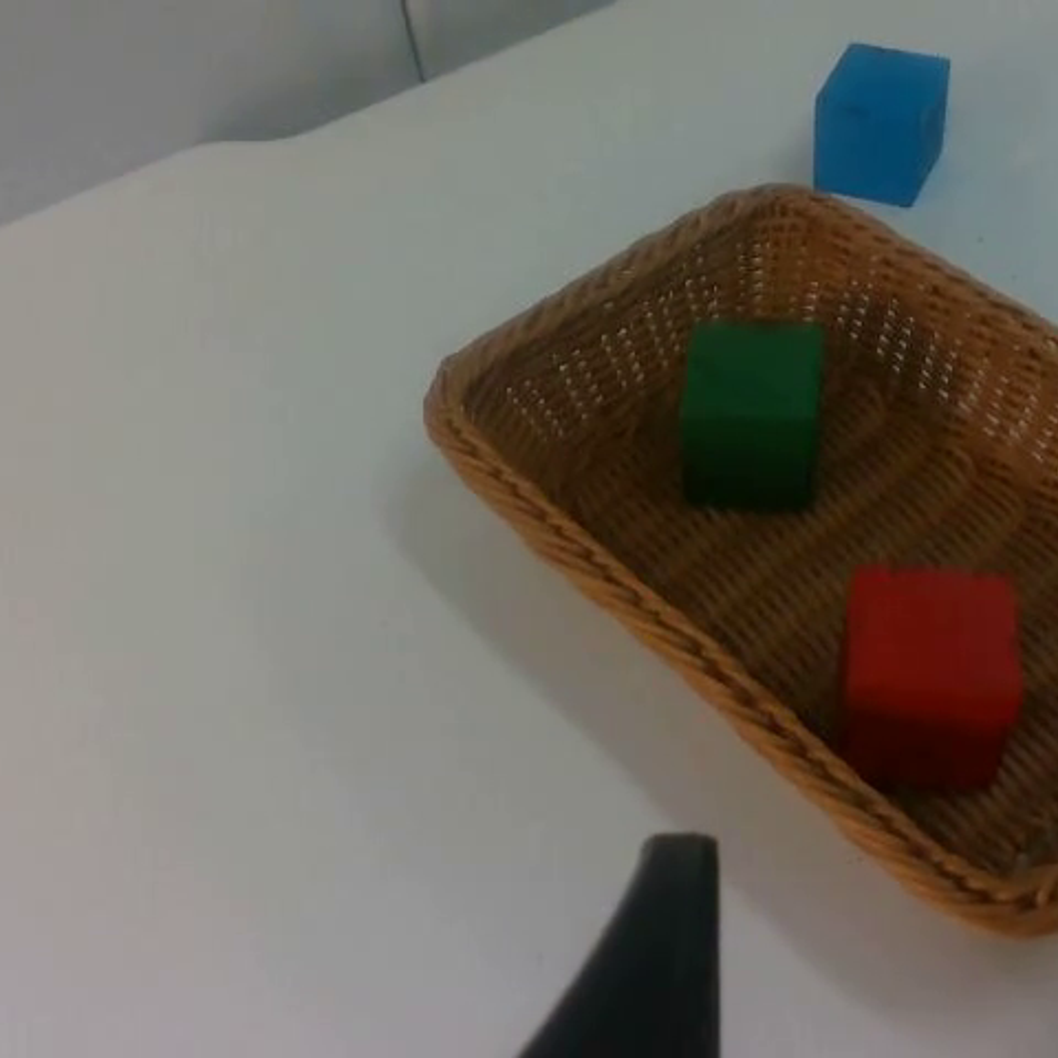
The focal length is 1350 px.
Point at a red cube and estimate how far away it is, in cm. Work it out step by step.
Pixel: (931, 633)
Opposite edges: (930, 788), (935, 569)
Apparent span = sqrt((935 - 930)^2 + (788 - 569)^2) = 219 px
Actual span ≈ 6.8 cm
Distance = focal length * actual span / apparent span = 1350 * 6.8 / 219 = 41.9 cm
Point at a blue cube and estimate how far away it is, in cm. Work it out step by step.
Pixel: (880, 104)
Opposite edges: (816, 114), (942, 135)
Apparent span = sqrt((942 - 816)^2 + (135 - 114)^2) = 128 px
Actual span ≈ 6.2 cm
Distance = focal length * actual span / apparent span = 1350 * 6.2 / 128 = 65.4 cm
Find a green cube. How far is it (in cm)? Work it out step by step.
Pixel: (748, 413)
Opposite edges: (742, 507), (755, 324)
Apparent span = sqrt((755 - 742)^2 + (507 - 324)^2) = 183 px
Actual span ≈ 6.8 cm
Distance = focal length * actual span / apparent span = 1350 * 6.8 / 183 = 50.2 cm
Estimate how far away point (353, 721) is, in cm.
47.3
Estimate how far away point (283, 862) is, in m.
0.44
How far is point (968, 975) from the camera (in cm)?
40.2
